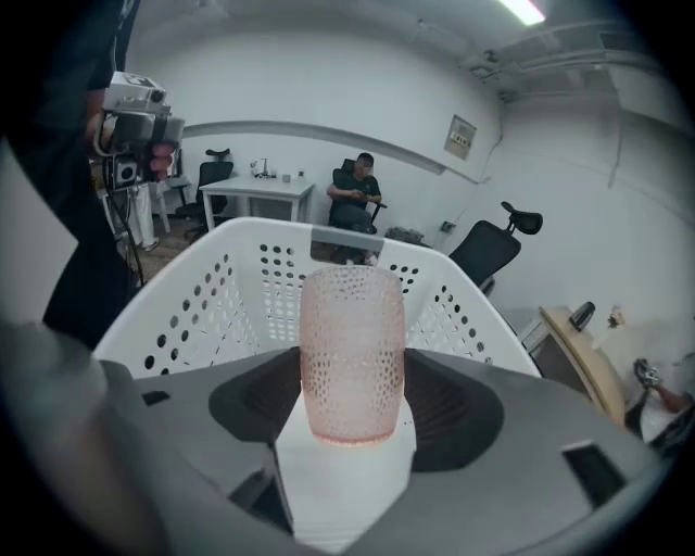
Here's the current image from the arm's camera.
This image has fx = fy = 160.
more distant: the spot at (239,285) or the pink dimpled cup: spot at (239,285)
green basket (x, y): no green basket in view
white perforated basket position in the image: (218,294)
